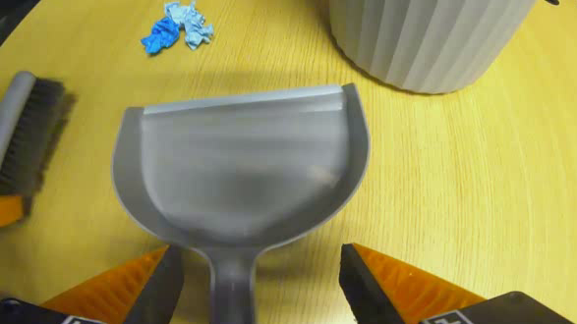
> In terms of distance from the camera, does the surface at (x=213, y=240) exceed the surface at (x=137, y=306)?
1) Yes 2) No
1)
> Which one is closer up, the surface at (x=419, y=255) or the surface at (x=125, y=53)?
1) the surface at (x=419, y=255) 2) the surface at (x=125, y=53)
1)
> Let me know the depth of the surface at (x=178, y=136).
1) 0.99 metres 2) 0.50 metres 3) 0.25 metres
3)
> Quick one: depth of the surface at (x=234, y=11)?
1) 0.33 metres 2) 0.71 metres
1)
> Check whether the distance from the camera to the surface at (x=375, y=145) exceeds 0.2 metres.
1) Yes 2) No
1)
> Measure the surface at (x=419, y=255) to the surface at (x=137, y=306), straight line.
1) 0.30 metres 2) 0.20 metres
2)
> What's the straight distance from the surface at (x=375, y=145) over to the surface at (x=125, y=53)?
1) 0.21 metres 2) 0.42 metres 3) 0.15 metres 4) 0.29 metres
4)
